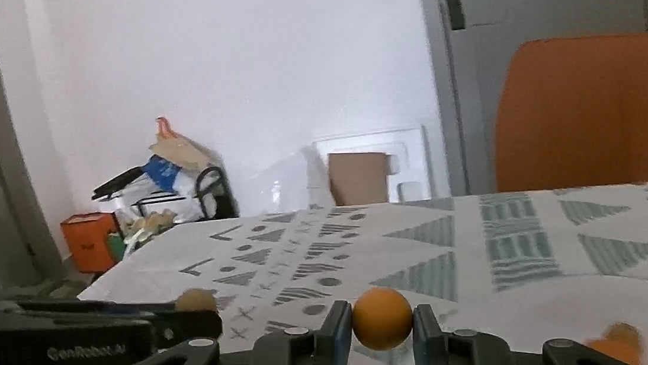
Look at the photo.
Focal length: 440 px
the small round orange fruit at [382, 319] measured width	1.7cm.
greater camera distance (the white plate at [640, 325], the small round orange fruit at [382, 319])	The white plate.
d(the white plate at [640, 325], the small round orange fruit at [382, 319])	19.6cm.
